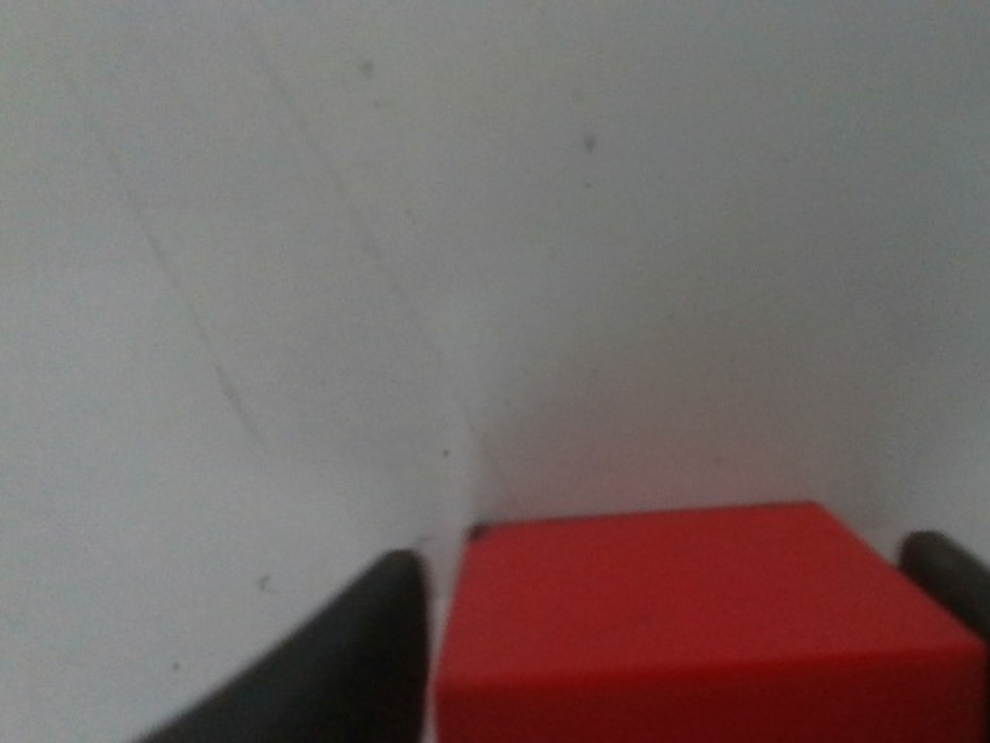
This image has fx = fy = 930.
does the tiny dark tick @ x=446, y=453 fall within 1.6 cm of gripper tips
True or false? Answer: false
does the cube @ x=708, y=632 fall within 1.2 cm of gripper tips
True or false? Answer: false
